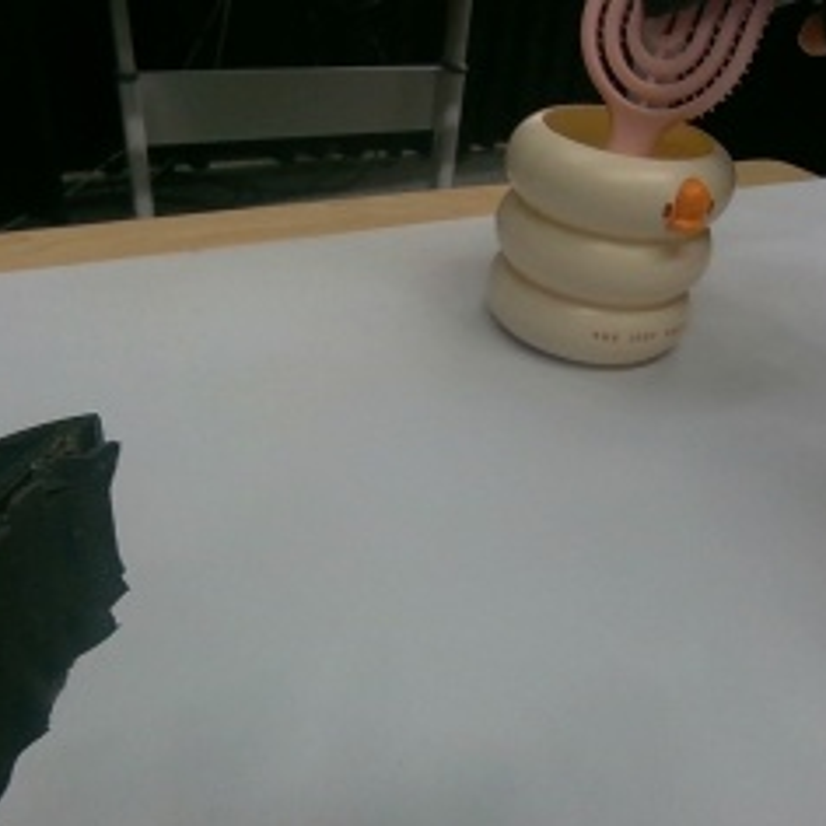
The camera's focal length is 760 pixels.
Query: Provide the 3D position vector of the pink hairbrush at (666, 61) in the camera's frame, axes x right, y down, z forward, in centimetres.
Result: (10.2, -14.7, 30.8)
